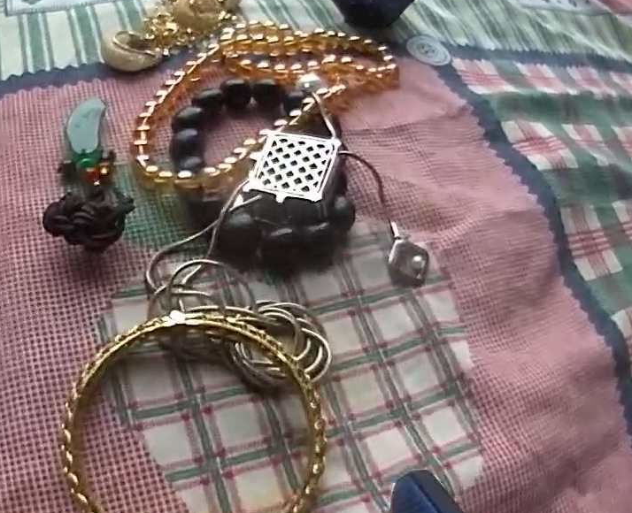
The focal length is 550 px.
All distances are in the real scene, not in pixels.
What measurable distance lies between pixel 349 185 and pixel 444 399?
0.262 feet

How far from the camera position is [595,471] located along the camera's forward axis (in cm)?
16.2

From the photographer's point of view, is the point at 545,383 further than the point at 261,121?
No

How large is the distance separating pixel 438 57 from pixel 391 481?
202mm

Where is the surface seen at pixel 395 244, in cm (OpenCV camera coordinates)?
(2.7, -0.4, 18.3)

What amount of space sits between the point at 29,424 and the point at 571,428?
0.552 ft

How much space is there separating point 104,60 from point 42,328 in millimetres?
119

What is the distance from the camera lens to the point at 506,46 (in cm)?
29.1

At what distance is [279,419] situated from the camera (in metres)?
0.14

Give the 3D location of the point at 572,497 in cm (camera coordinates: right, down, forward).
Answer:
(9.0, 7.3, 15.5)

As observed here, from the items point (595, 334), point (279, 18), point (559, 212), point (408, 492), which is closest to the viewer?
point (408, 492)

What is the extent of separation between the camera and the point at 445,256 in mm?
187

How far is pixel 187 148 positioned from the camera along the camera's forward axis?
0.18 m

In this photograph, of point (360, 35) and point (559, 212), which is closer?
point (559, 212)

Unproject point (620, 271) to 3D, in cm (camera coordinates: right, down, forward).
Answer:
(13.9, 0.2, 21.8)

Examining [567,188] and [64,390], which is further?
[567,188]

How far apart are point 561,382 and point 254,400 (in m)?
0.11

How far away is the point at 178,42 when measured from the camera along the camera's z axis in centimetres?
21.4

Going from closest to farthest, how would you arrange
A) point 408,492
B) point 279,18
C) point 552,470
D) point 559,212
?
1. point 408,492
2. point 552,470
3. point 559,212
4. point 279,18

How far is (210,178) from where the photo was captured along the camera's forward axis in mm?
167

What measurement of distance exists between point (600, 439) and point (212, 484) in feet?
0.45

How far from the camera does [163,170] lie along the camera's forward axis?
0.18 m

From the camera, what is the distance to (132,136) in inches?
7.19
